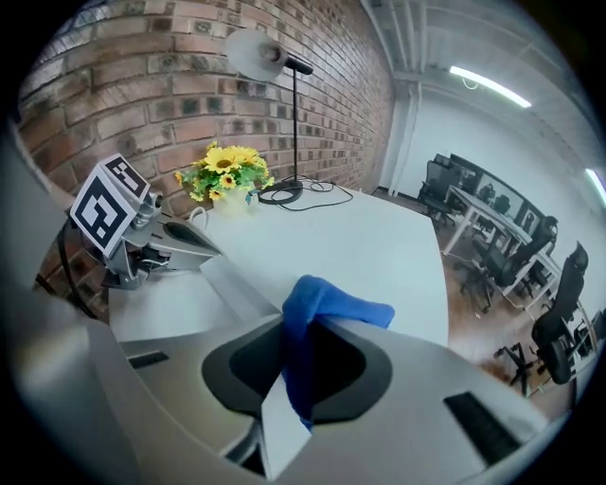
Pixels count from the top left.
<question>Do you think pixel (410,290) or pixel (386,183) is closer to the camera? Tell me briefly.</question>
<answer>Going with pixel (410,290).</answer>
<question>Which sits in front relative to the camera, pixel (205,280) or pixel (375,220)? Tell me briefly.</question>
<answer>Pixel (205,280) is the nearer one.</answer>
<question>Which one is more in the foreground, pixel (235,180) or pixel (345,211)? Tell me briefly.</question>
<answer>Pixel (235,180), I think.</answer>
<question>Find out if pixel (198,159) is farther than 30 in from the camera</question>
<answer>no</answer>
